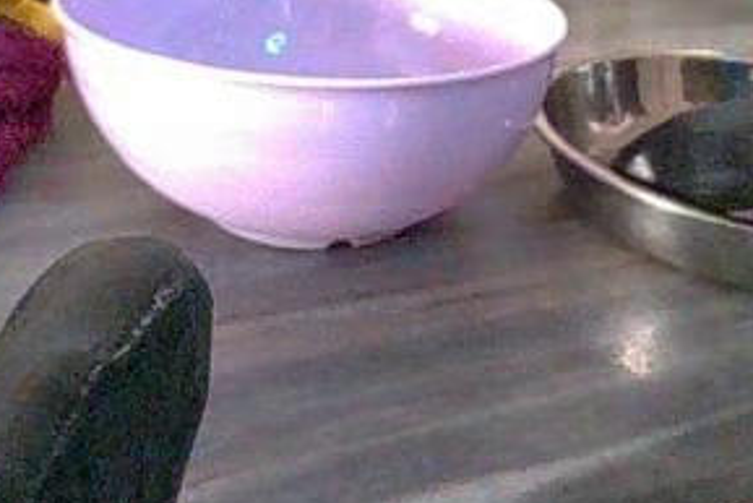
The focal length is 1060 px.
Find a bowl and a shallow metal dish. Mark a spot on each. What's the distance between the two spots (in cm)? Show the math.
Bowl: at (311, 92), depth: about 24.5 cm
Shallow metal dish: at (605, 102), depth: about 36.5 cm
Difference in the image plane: about 8.4 cm
Depth difference = 36.5 - 24.5 = 12.0 cm
Straight-line distance = sqrt(difference in the image plane^2 + depth difference^2) = sqrt(8.4^2 + 12.0^2) = 14.6 cm
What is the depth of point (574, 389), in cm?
24.6
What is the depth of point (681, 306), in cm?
28.4
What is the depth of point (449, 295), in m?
0.278
